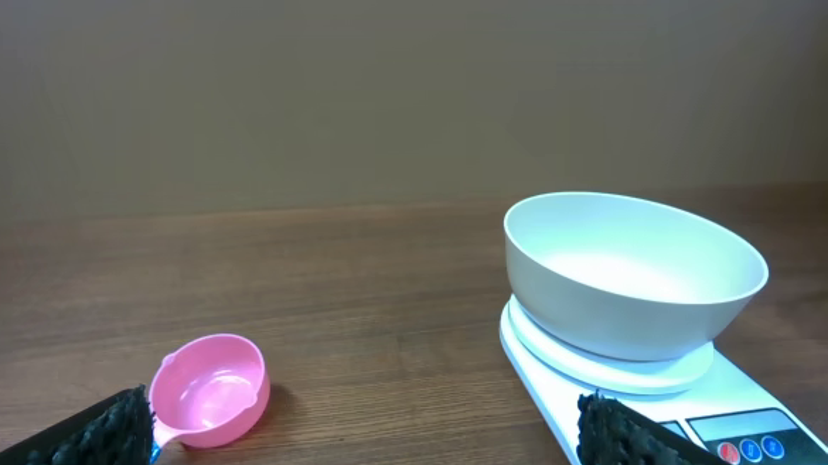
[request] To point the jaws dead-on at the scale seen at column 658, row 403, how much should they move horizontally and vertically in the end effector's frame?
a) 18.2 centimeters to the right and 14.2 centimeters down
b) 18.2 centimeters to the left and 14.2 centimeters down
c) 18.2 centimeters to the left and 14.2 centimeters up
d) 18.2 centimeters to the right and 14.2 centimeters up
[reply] a
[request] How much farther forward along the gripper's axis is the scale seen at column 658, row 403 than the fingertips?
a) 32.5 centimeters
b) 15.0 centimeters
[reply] b
